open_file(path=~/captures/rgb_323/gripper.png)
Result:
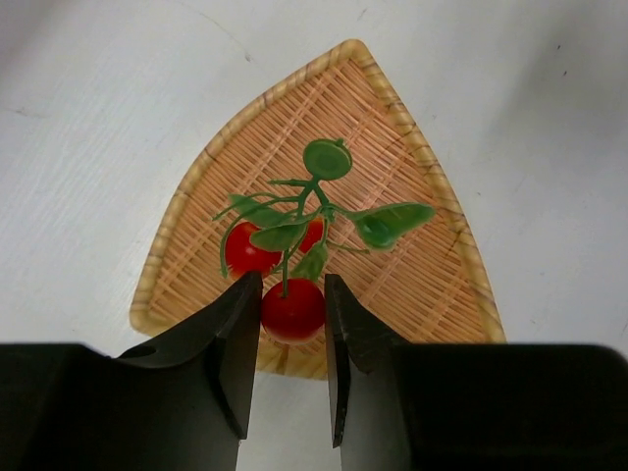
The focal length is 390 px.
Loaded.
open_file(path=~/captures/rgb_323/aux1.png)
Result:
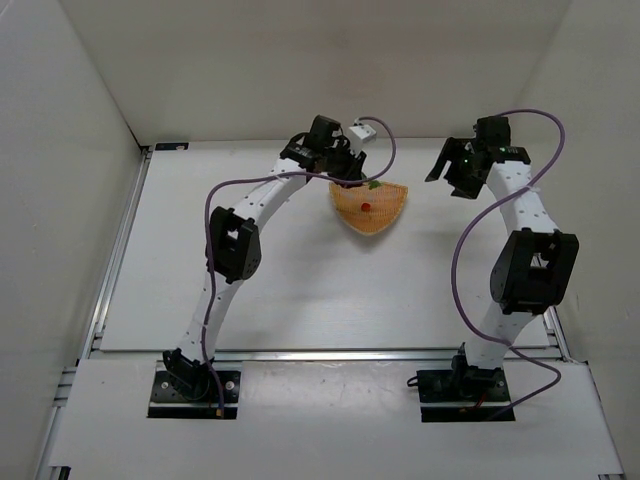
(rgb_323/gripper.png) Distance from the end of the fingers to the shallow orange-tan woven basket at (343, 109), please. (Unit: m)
Approximately 0.163 m
